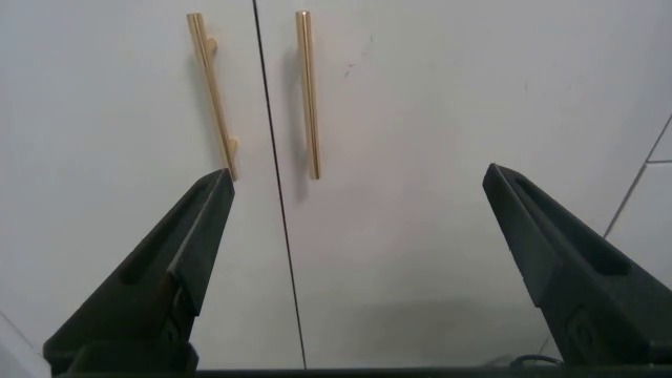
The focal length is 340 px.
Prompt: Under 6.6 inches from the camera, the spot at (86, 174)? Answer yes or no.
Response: No.

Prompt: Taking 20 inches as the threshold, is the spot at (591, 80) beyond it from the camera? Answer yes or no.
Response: No.

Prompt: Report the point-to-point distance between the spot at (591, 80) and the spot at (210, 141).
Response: Estimated: 13.4 inches.

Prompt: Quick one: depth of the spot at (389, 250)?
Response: About 16.0 inches.

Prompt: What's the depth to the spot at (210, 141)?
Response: It's 11.8 inches away.

